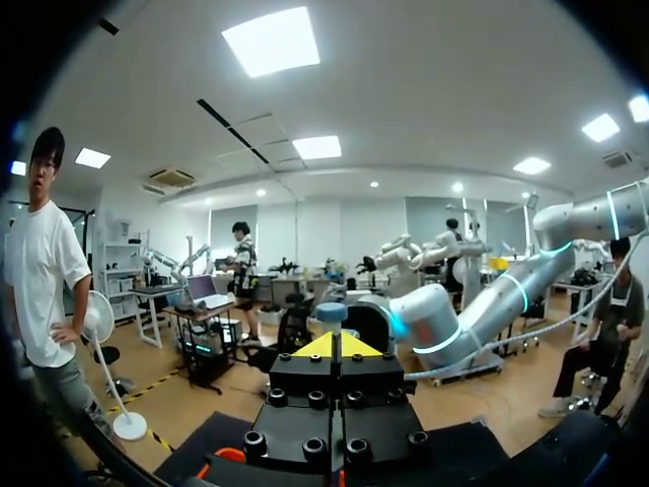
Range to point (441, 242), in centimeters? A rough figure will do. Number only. 132
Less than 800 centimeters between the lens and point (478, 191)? Yes.
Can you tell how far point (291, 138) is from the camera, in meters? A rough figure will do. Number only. 2.41
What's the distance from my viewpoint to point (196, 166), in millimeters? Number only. 2719
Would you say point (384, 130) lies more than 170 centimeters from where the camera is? Yes.
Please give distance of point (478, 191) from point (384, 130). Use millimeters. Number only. 3213
